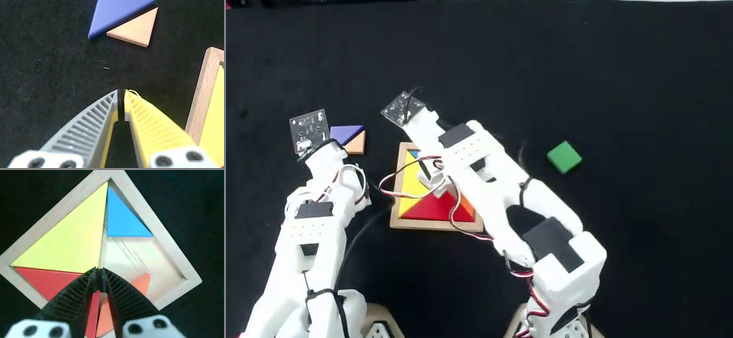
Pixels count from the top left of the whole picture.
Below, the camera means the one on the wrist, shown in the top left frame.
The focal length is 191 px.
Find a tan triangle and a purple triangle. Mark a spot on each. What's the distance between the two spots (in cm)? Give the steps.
Tan triangle: at (135, 28), depth ≈ 16.1 cm
Purple triangle: at (116, 7), depth ≈ 16.2 cm
Gap in the image plane ≈ 2.4 cm
Depth gap = 16.2 - 16.1 = 0.1 cm
Distance = sqrt(gap in the image plane^2 + depth gap^2) = sqrt(2.4^2 + 0.1^2) = 2.4 cm
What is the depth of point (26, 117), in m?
0.145
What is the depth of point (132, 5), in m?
0.164
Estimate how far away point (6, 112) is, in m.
0.144
